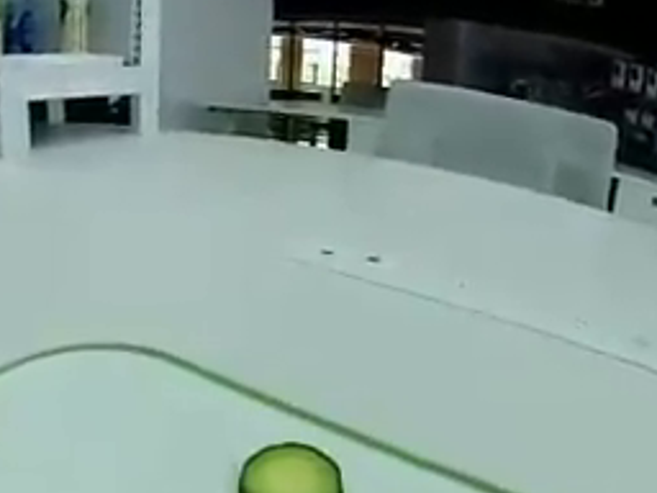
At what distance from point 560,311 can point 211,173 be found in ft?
1.457

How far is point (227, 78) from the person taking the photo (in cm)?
293.6

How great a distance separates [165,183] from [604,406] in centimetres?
48.7

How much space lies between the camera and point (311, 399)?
203mm

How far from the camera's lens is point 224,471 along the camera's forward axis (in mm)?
154

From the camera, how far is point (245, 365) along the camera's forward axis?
0.223 metres

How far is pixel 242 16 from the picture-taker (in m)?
2.953

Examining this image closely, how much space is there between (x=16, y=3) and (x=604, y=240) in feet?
3.834

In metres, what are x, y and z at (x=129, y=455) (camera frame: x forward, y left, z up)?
(0.152, 0.060, -0.065)

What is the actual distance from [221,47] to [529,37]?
114.53 inches

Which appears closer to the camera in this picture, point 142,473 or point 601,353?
point 142,473

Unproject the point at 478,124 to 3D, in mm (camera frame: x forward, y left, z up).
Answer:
(972, -285, 226)

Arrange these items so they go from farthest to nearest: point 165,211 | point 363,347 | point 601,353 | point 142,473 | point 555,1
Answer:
point 555,1 → point 165,211 → point 601,353 → point 363,347 → point 142,473

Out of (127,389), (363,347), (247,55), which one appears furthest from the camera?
(247,55)

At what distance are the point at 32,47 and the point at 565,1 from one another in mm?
4459

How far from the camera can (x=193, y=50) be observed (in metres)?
2.638

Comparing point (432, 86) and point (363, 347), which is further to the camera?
point (432, 86)

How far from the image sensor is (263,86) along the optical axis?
325.3 cm

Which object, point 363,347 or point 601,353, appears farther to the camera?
point 601,353

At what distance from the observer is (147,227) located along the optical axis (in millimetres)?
404

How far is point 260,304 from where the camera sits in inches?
11.28

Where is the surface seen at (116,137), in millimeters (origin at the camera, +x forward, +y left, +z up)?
(976, 394, 218)

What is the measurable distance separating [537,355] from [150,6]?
985 mm
